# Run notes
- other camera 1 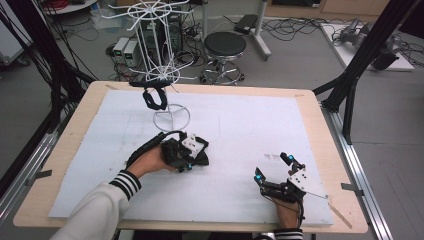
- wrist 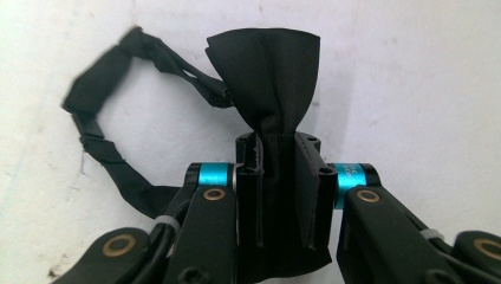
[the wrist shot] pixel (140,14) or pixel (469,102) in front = pixel (469,102)
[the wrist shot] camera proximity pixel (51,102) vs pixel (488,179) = pixel (488,179)
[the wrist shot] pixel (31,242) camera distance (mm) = 132
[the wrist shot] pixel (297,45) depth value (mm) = 88
